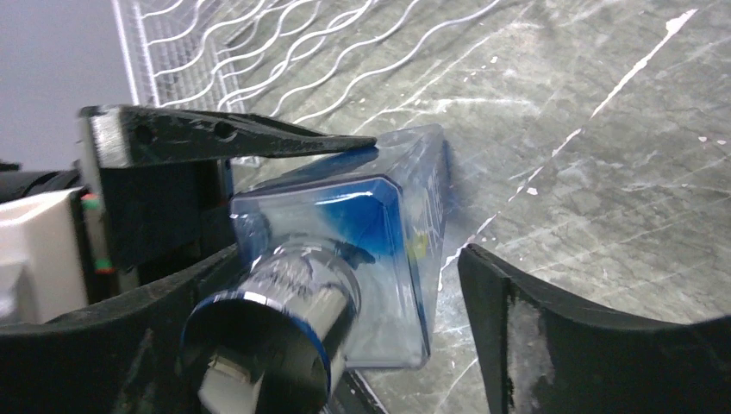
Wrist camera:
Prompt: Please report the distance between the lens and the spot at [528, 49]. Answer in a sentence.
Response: The distance from the camera to the spot at [528, 49] is 335 millimetres.

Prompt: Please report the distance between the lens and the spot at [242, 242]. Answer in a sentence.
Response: The distance from the camera to the spot at [242, 242] is 120 millimetres.

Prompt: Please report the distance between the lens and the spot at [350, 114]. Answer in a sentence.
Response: The distance from the camera to the spot at [350, 114] is 425 millimetres.

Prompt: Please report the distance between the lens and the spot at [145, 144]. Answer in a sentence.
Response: The distance from the camera to the spot at [145, 144] is 135 millimetres.

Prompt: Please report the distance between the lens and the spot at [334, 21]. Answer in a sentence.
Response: The distance from the camera to the spot at [334, 21] is 442 millimetres.

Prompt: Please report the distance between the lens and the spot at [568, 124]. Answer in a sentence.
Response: The distance from the camera to the spot at [568, 124] is 316 millimetres.

